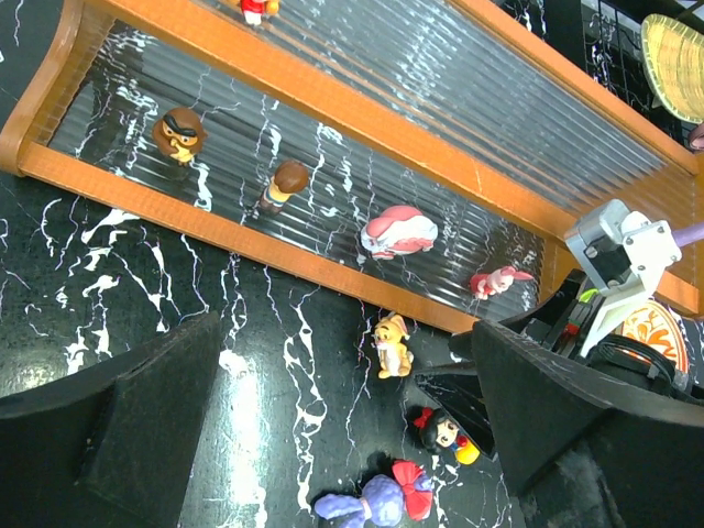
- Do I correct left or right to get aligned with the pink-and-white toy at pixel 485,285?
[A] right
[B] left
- [A] right
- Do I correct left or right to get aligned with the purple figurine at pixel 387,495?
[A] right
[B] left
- [A] right
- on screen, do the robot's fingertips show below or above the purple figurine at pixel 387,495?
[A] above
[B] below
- [A] above
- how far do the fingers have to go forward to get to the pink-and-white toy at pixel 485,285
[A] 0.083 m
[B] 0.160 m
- [B] 0.160 m
